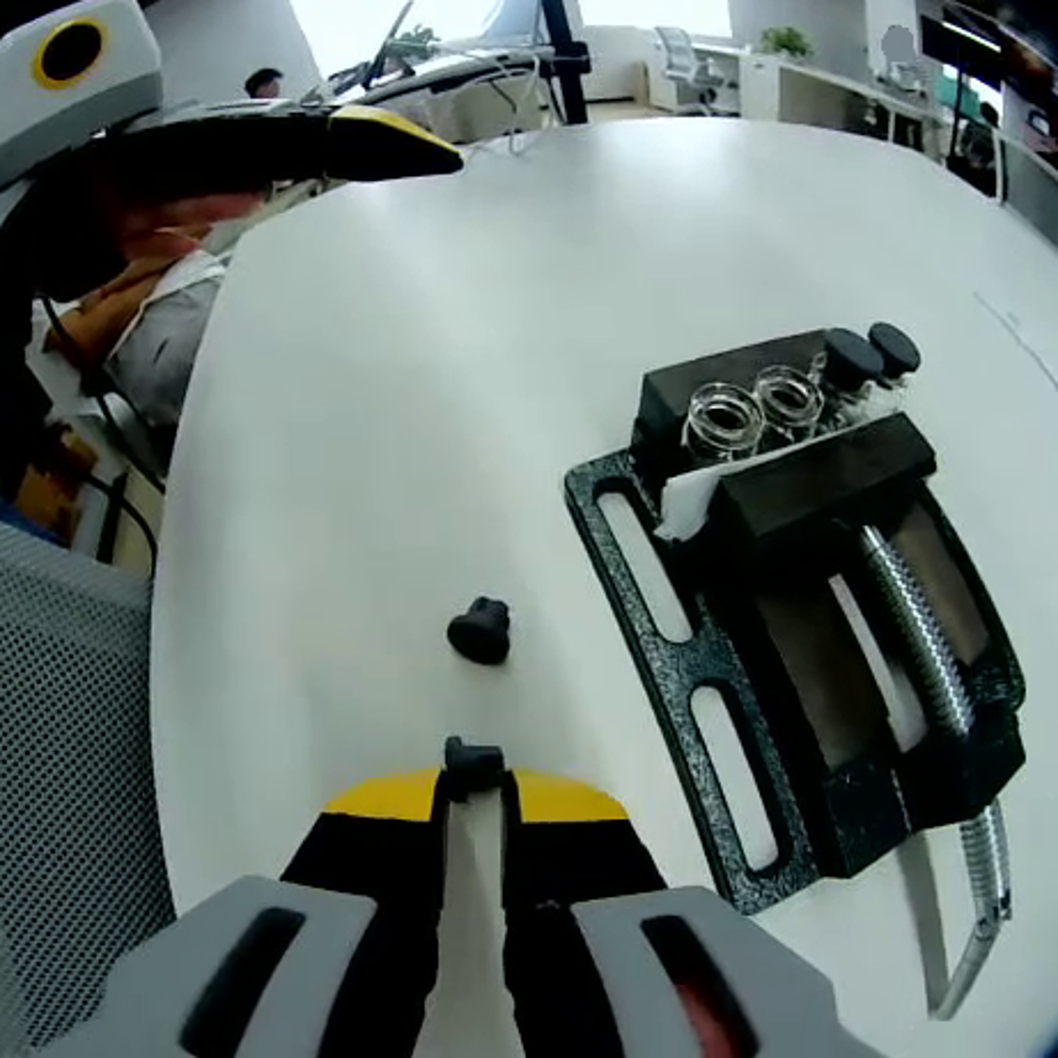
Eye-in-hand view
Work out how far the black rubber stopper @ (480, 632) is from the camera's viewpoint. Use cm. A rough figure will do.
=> about 13 cm
